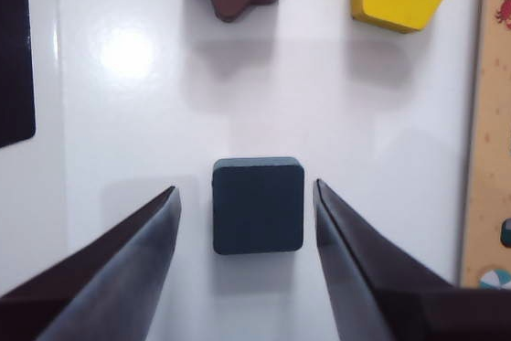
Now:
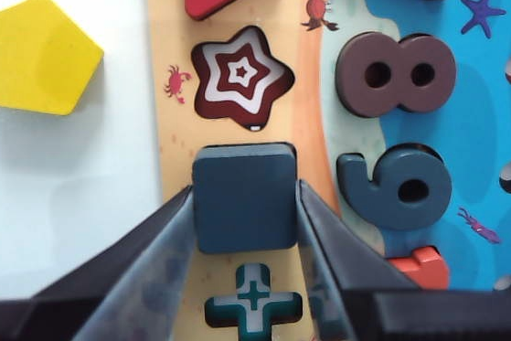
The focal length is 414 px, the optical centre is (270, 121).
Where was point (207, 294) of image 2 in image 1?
[506, 215]
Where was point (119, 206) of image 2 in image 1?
[433, 122]
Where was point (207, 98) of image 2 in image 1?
out of view
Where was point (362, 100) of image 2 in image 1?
out of view
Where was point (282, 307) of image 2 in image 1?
out of view
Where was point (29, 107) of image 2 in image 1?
[394, 20]
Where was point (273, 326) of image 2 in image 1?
out of view
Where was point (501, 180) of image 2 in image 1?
out of view
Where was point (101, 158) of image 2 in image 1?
[424, 77]
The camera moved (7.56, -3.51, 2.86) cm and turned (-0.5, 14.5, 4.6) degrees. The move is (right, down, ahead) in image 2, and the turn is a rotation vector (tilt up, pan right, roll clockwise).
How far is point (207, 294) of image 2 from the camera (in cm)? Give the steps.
Match in image 1: (506, 215)
Lens distortion: small
Corrected for the turn = (506, 215) rotated by (0.5, -14.5, -4.6) degrees = (388, 189)
Shift in x = 388 - 207 = 181 px
Pixels from centre = 388 - 270 = 118 px
Depth = (focal length * move right - pixels from centre * move ahead) / shift = (414 * 7.56 - 118 * 2.86) / 181 = (3129.84 - 337.48) / 181 = 2792.36 / 181 = 15.4 cm
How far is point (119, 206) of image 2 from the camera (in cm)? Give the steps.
Match in image 1: (433, 122)
Lens distortion: small
Corrected for the turn = (433, 122) rotated by (0.5, -14.5, -4.6) degrees = (320, 110)
Shift in x = 320 - 119 = 201 px
Pixels from centre = 320 - 270 = 50 px
Depth = (focal length * move right - pixels from centre * move ahead) / shift = (414 * 7.56 - 50 * 2.86) / 201 = (3129.84 - 143) / 201 = 2986.84 / 201 = 14.9 cm
